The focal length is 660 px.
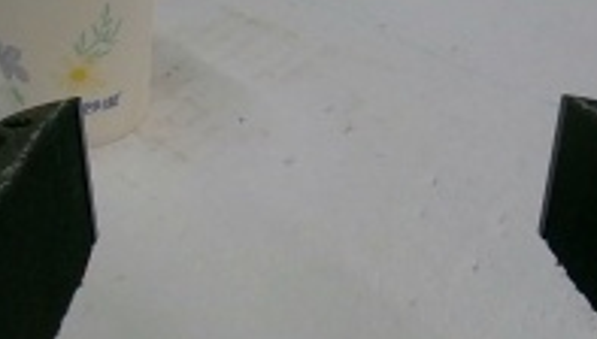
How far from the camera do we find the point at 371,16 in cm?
34.7

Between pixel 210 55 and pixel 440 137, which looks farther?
pixel 210 55

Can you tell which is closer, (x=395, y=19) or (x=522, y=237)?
(x=522, y=237)

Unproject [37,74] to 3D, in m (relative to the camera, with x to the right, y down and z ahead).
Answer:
(-0.092, -0.034, 0.228)

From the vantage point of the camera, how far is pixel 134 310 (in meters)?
0.20

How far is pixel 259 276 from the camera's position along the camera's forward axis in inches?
8.47

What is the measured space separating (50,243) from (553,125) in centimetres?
24.3

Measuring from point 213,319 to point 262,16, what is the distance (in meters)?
0.19

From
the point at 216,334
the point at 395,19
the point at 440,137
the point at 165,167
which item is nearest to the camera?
the point at 216,334

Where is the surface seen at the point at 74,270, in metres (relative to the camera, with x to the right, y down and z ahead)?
(-0.036, 0.016, 0.103)

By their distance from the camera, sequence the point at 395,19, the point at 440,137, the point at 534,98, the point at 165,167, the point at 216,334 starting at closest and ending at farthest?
1. the point at 216,334
2. the point at 165,167
3. the point at 440,137
4. the point at 534,98
5. the point at 395,19

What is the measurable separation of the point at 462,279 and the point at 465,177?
5.1cm

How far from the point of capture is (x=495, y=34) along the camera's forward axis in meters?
0.34

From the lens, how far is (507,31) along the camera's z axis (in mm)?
344

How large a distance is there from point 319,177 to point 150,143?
69 mm

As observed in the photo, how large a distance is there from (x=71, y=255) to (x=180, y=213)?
0.13 meters

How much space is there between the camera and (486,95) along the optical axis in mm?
300

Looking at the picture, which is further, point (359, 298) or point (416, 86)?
point (416, 86)

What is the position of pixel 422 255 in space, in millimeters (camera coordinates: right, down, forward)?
(42, 30, 227)

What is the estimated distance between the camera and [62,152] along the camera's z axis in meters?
0.10

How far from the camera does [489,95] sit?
0.986ft

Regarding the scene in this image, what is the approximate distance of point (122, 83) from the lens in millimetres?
243
